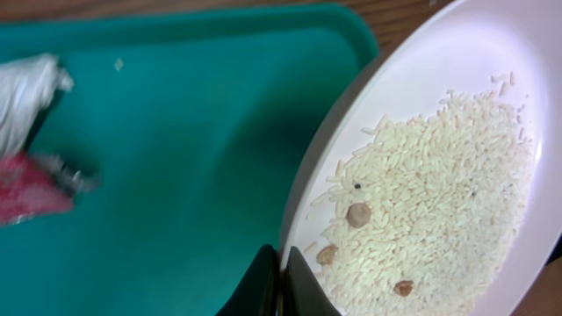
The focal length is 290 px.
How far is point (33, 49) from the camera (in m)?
0.180
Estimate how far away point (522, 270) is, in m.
0.164
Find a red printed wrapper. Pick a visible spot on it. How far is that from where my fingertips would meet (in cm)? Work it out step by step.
Where the fingertips would meet: at (278, 261), depth ≈ 9.5 cm
Red printed wrapper: at (32, 198), depth ≈ 17.1 cm
Ahead = object depth - fingertip depth = 17.1 - 9.5 = 7.6 cm
Right of the fingertips ≈ -15.0 cm
Down from the fingertips ≈ -0.9 cm
Total distance = √(ahead² + right² + down²) = √(7.6² + (-15.0)² + (-0.9)²) = 16.8 cm
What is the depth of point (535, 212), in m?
0.158
